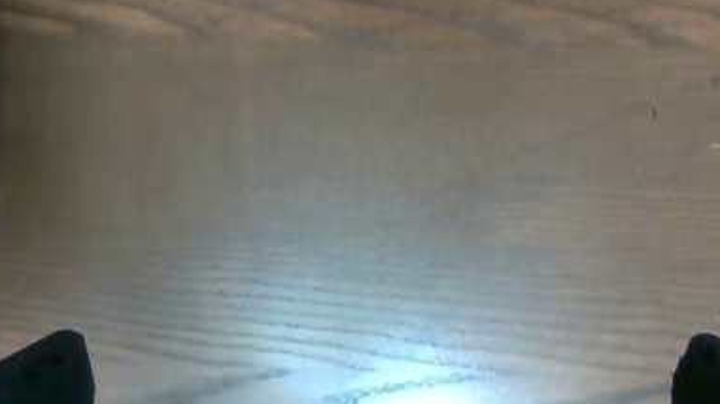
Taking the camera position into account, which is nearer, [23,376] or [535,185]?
[23,376]

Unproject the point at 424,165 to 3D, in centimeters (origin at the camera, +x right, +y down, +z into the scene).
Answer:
(3.5, -2.0, 33.4)

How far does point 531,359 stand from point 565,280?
0.05 m

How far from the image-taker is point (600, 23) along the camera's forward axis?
1.049ft

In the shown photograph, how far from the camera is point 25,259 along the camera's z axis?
351mm

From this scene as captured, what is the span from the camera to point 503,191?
13.12 inches

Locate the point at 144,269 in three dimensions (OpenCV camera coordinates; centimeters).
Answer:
(-11.9, 3.7, 34.8)

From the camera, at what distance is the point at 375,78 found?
1.082ft

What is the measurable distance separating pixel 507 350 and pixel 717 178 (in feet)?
0.48

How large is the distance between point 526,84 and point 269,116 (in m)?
0.14

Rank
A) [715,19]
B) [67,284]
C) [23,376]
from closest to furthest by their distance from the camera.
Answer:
[23,376], [715,19], [67,284]

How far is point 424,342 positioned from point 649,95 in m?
0.18

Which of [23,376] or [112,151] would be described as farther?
[112,151]

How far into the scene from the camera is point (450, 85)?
1.077 feet

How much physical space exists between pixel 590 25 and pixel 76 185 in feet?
0.97

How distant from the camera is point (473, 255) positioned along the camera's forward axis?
33.8 cm

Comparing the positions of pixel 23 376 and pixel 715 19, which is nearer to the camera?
pixel 23 376

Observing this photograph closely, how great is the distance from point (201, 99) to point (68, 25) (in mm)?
84

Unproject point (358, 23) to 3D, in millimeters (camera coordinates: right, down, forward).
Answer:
(-1, -97, 327)

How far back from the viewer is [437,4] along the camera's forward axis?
1.061 ft

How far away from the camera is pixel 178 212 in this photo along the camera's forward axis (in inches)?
13.52

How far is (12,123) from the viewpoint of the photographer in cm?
34.3

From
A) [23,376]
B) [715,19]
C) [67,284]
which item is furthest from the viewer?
[67,284]
